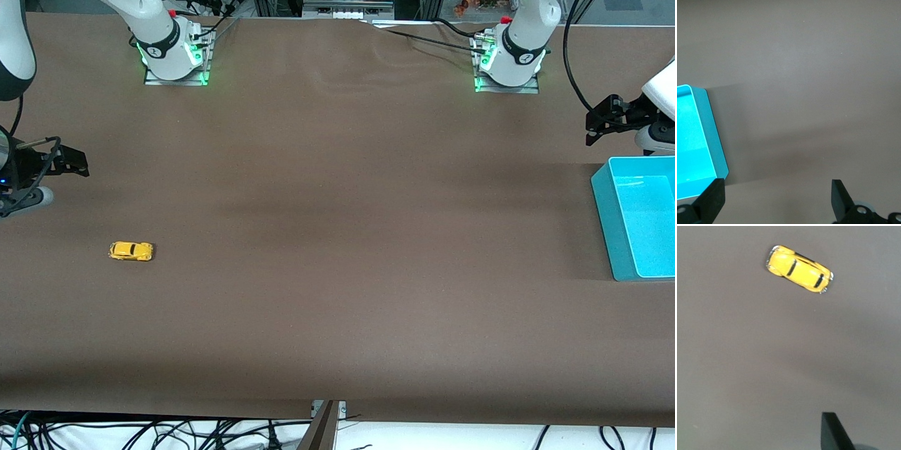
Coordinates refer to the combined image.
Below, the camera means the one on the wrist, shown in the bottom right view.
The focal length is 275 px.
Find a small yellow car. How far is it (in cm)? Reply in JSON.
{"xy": [799, 270], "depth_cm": 43.9}
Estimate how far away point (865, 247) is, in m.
0.456
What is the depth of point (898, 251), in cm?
45.6
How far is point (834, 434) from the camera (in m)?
0.123
